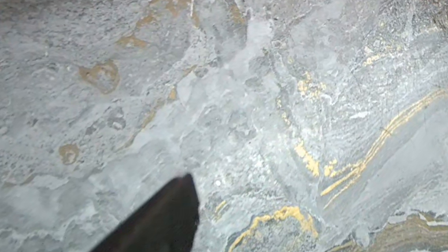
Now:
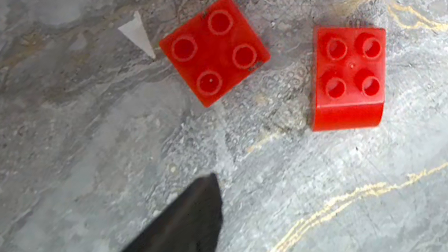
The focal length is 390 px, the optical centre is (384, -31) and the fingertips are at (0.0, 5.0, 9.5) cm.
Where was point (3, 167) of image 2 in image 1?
out of view
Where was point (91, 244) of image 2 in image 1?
[328, 53]
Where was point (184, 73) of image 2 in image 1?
out of view
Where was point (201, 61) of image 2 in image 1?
out of view
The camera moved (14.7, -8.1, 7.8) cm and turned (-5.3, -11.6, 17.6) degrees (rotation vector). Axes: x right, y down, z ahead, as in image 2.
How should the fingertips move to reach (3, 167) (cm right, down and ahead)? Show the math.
In image 1: out of view, so can't triangulate
Depth ~ 15.3 cm
Right of the camera ~ -15.0 cm
Down from the camera ~ 7.3 cm
Offset = (right, down, depth) - fingertips = (-15.0, 7.3, 15.3) - (0.0, 5.0, 9.5) = (-15.0, 2.3, 5.8) cm
Between the fingers? no
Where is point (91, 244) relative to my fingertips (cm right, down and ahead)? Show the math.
In image 1: (328, 53)
Lens distortion: small
Without the rotation = (328, 53) rotated by (5.3, 11.6, -17.6) degrees = (428, 17)
Disparity in x = 428 - 91 = 337 px
Pixels from centre = 428 - 384 = 44 px
Depth = (focal length * move right - pixels from centre * move ahead) / disparity = (390 * 14.7 - 44 * 7.8) / 337 = (5733 - 343.2) / 337 = 5389.8 / 337 = 16.0 cm
Right of the camera ~ -12.1 cm
Down from the camera ~ 10.6 cm
Offset = (right, down, depth) - fingertips = (-12.1, 10.6, 16.0) - (0.0, 5.0, 9.5) = (-12.1, 5.6, 6.5) cm
Between the fingers? no
